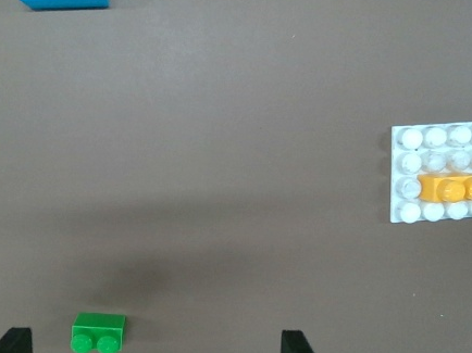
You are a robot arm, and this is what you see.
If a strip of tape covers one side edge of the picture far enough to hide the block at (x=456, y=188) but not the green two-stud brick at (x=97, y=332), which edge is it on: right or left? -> right
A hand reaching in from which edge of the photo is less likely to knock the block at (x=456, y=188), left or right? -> left
